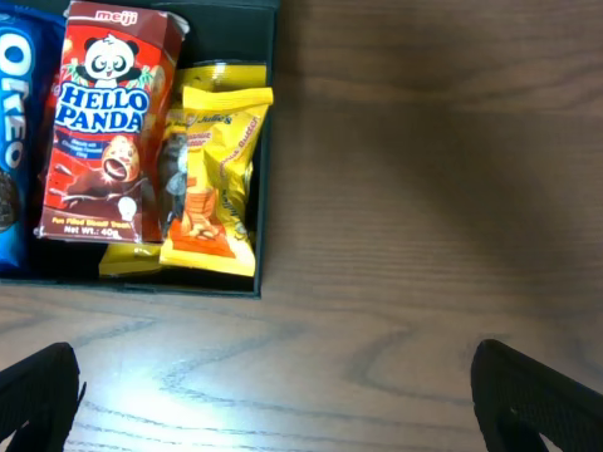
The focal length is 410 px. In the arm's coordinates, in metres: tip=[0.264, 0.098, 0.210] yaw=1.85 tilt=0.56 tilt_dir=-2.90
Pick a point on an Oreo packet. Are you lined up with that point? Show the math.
Oreo packet: at (19, 32)
Where the gripper would land: (262, 306)
Offset right in the picture ≈ -0.153 m
Offset up in the picture ≈ 0.171 m
Picture right, in the arm's axes = (cos(yaw), sin(yaw)) = (cos(1.85), sin(1.85)) = (-0.276, 0.961)
Picture up, in the arm's axes = (-sin(yaw), cos(yaw)) = (-0.961, -0.276)
Move = offset right × picture right + offset up × picture up = -0.153 × (-0.276, 0.961) + 0.171 × (-0.961, -0.276) = (-0.122, -0.194) m
New position = tip + move = (0.264, 0.098) + (-0.122, -0.194) = (0.142, -0.096) m
Distance to move = √((-0.122)² + (-0.194)²) = 0.229 m
Lined up (within 0.02 m)? 0.229 ≥ 0.02, so no
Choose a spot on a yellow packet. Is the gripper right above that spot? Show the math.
Yellow packet: at (206, 244)
Where the gripper would land: (262, 306)
Offset right in the picture ≈ -0.034 m
Offset up in the picture ≈ 0.042 m
Picture right, in the arm's axes = (cos(yaw), sin(yaw)) = (cos(1.85), sin(1.85)) = (-0.276, 0.961)
Picture up, in the arm's axes = (-sin(yaw), cos(yaw)) = (-0.961, -0.276)
Move = offset right × picture right + offset up × picture up = -0.034 × (-0.276, 0.961) + 0.042 × (-0.961, -0.276) = (-0.031, -0.044) m
New position = tip + move = (0.264, 0.098) + (-0.031, -0.044) = (0.233, 0.054) m
Distance to move = √((-0.031)² + (-0.044)²) = 0.054 m
Lined up (within 0.02 m)? 0.054 ≥ 0.02, so no
